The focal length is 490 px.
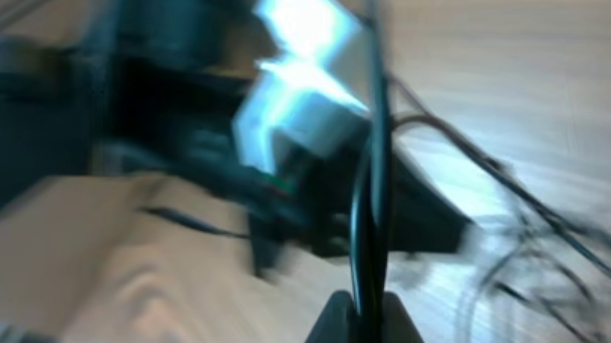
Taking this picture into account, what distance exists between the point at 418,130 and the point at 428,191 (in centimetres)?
33.6

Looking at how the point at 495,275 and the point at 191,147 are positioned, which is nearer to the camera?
the point at 191,147

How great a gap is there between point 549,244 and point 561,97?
5.76 inches

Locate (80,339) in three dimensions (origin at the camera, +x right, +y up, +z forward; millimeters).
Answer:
(-374, -281, 900)

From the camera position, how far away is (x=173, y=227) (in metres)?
0.848

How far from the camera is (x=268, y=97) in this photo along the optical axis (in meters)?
0.197

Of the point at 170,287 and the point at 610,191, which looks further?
the point at 170,287

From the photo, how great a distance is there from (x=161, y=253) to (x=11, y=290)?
0.866ft

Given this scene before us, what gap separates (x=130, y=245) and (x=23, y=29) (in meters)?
0.394

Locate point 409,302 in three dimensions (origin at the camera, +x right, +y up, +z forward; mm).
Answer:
(100, -125, 470)

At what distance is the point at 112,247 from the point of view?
963 millimetres

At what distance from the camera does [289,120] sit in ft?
0.662

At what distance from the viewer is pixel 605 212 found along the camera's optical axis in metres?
0.373

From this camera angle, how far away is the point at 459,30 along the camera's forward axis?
22.80 inches

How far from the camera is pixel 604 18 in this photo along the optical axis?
444 millimetres

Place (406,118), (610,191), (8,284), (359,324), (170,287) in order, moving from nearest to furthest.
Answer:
1. (359,324)
2. (610,191)
3. (406,118)
4. (170,287)
5. (8,284)

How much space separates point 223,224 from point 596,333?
527 millimetres

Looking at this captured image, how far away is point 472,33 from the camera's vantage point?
1.837 feet

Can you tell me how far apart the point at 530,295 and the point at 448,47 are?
1.039 feet

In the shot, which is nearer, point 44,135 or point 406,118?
point 44,135

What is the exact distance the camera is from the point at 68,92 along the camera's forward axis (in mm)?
234

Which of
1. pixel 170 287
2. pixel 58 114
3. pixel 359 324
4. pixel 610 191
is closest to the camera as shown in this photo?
pixel 359 324

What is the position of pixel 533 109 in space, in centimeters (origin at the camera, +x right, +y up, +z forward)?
(22.6, 6.1, 46.0)
